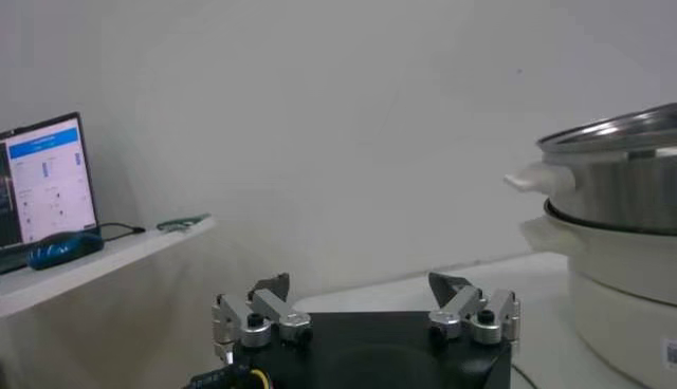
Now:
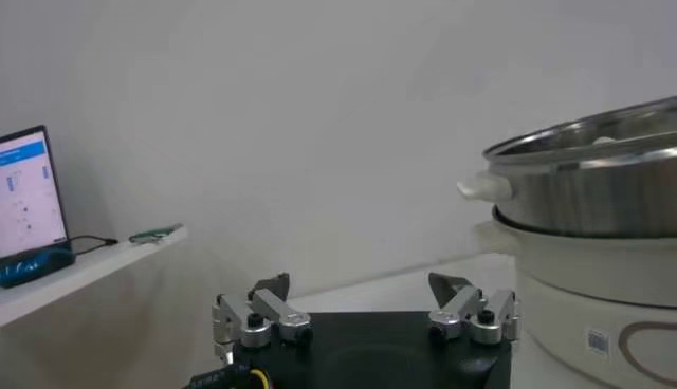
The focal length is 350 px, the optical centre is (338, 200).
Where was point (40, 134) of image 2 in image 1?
[74, 121]
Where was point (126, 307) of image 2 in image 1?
[151, 295]
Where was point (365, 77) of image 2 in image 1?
[400, 65]
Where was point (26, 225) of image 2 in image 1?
[59, 211]
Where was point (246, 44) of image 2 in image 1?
[278, 31]
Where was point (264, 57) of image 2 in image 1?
[296, 44]
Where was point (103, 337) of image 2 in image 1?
[128, 324]
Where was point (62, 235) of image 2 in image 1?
[92, 221]
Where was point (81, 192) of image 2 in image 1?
[111, 180]
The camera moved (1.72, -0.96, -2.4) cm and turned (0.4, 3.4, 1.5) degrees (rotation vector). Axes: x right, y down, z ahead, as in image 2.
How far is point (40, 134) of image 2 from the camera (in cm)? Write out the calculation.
Same point in image 1: (74, 121)
Lens distortion: small
Without the rotation = (74, 121) rotated by (-0.4, -3.4, -1.5) degrees = (38, 127)
Shift in y = 127 − 134 = -7 px, too small to triangulate
Depth ≈ 67.8 cm
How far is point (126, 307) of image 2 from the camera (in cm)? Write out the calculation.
Same point in image 1: (151, 295)
Lens distortion: small
Without the rotation = (151, 295) rotated by (-0.4, -3.4, -1.5) degrees = (126, 306)
Shift in y = 306 − 307 = -1 px, too small to triangulate
Depth ≈ 80.9 cm
